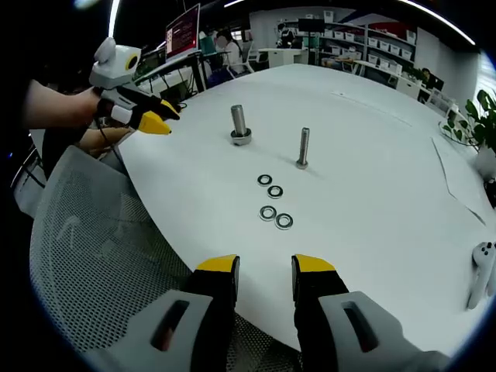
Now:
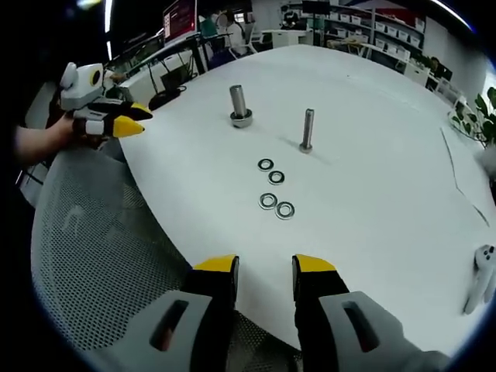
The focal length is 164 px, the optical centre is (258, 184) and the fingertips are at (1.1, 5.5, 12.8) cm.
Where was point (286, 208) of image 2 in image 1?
[285, 219]
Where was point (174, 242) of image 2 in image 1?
[174, 248]
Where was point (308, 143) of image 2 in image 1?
[304, 160]
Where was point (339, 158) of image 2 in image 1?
[333, 173]
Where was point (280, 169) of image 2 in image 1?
[278, 184]
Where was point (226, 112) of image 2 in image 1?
[227, 131]
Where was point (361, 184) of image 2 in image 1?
[355, 195]
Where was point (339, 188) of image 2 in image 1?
[334, 200]
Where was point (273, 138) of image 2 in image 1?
[271, 155]
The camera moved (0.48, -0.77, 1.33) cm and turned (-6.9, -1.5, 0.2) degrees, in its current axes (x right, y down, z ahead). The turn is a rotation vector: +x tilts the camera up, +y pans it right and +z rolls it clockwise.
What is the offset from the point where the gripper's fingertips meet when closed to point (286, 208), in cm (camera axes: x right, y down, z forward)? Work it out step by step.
In image 1: (285, 219)
Lens distortion: small
Without the rotation = (285, 219) rotated by (6.9, 1.5, -0.2) degrees = (289, 199)
Parallax in y = 199 − 208 = -9 px, too small to triangulate
Estimated depth ≈ 16.8 cm
Right of the camera = (x − centre x) × depth / focal length = (286 − 258) × 16.8 / 164 = 2.9 cm
Down from the camera = (y − centre y) × depth / focal length = (208 − 184) × 16.8 / 164 = 2.5 cm
From the fingertips = (right, down, depth) − fingertips = (2.9, 2.5, 16.8) − (1.1, 5.5, 12.8) = (1.8, -3.0, 4.0) cm
Between the fingers? no
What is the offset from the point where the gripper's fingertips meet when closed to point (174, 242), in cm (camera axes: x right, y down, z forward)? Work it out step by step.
In image 1: (174, 248)
Lens distortion: too large to triangulate
Estimated depth ≈ 15.9 cm
Right of the camera ≈ -9.4 cm
Down from the camera ≈ 6.5 cm
From the fingertips = (right, down, depth) − fingertips = (-9.4, 6.5, 15.9) − (1.1, 5.5, 12.8) = (-10.5, 1.0, 3.1) cm
Between the fingers? no
